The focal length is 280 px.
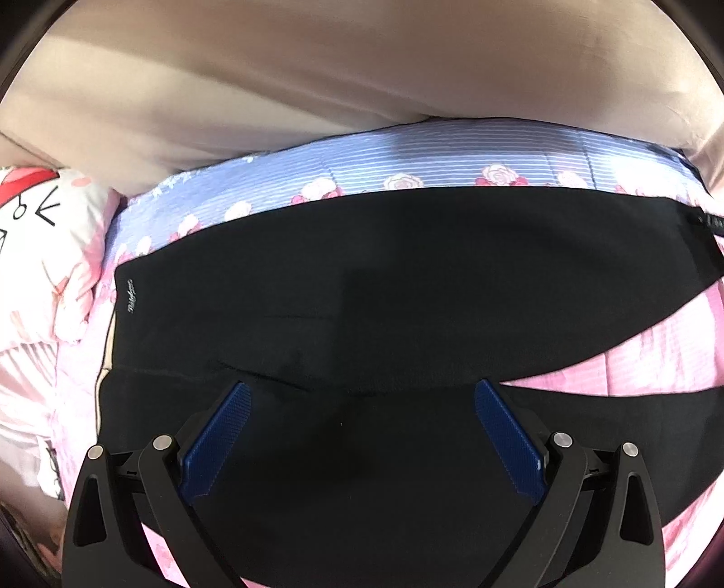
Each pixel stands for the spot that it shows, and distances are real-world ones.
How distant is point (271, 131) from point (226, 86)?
9.1cm

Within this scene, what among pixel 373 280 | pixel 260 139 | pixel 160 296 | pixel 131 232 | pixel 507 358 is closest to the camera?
pixel 507 358

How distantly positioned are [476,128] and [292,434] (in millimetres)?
362

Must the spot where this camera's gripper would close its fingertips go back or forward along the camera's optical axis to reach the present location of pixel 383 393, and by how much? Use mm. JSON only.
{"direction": "forward", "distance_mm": 51}

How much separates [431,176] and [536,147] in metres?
0.142

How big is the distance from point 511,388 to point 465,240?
11.5 cm

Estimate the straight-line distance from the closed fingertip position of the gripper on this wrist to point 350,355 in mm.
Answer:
63

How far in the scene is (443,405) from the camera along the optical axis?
0.555 ft

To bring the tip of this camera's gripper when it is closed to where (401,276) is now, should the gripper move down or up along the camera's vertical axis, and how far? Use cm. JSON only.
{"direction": "up", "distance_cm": 5.6}

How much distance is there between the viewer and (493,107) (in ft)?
0.769

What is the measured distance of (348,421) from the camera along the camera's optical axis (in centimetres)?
17.9

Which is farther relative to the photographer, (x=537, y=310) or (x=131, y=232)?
(x=131, y=232)

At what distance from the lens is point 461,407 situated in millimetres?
166

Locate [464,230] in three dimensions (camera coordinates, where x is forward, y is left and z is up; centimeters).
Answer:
(20.5, -8.2, 5.9)

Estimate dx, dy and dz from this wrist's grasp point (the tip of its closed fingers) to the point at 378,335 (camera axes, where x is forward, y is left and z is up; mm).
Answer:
(61, -13, 14)

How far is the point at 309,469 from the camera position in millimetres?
168

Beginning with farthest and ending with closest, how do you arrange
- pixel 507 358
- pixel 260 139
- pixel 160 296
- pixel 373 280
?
pixel 260 139, pixel 160 296, pixel 373 280, pixel 507 358

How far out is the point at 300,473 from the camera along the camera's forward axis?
0.550 feet

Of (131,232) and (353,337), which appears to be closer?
(353,337)

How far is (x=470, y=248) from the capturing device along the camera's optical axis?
19.9 cm

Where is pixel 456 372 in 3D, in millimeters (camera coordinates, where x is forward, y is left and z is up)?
(173, -63, -45)

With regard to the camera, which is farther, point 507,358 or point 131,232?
point 131,232

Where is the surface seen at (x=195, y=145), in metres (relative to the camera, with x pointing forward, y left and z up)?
(0.295, 0.231, 0.223)

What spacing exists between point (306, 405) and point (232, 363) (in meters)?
0.077

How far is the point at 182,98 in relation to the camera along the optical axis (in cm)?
20.3

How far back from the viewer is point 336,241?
0.224m

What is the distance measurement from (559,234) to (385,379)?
0.187 m
